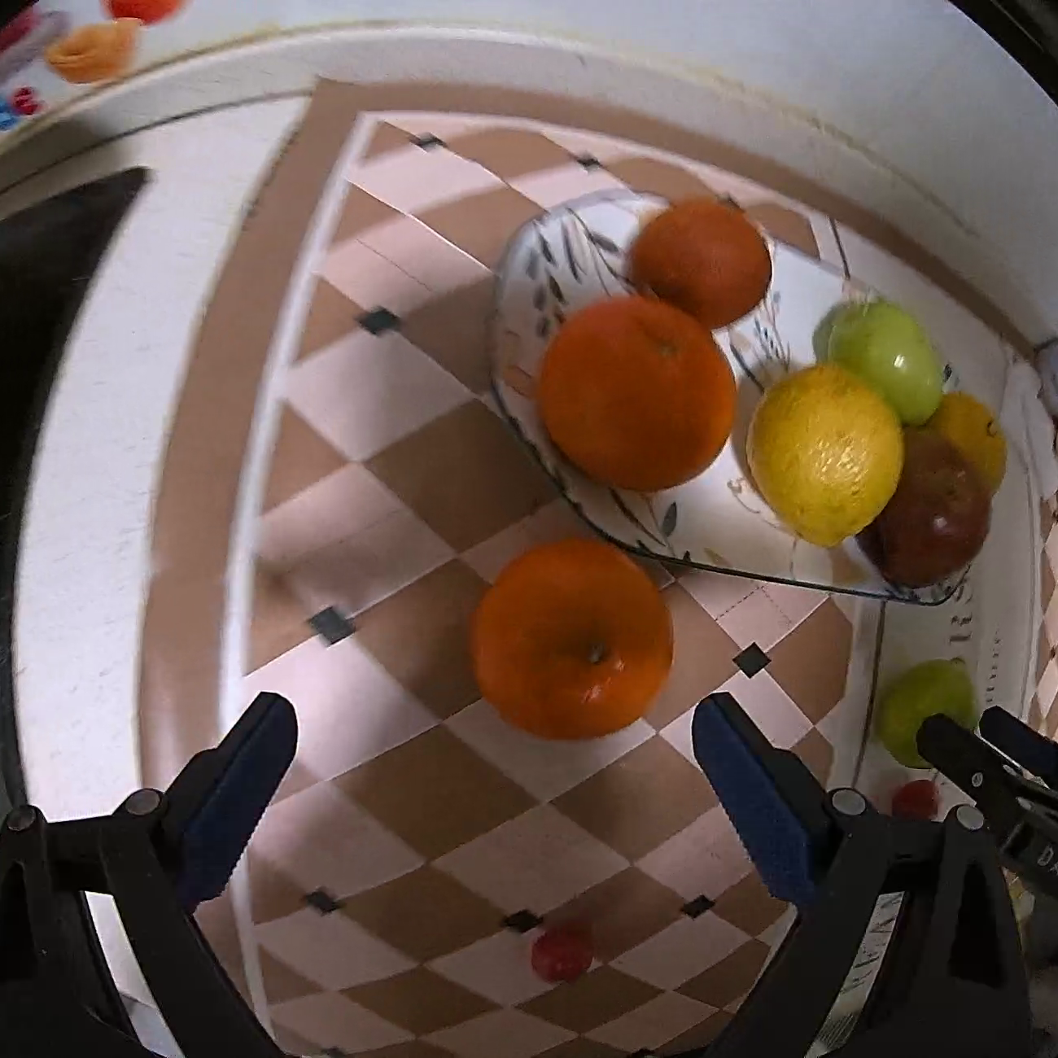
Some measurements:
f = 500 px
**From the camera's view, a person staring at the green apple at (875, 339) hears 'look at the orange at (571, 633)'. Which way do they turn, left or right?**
left

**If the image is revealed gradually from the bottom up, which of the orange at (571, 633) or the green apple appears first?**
the orange

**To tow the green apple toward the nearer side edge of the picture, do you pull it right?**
yes

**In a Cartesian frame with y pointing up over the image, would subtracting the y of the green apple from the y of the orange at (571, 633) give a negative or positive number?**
negative

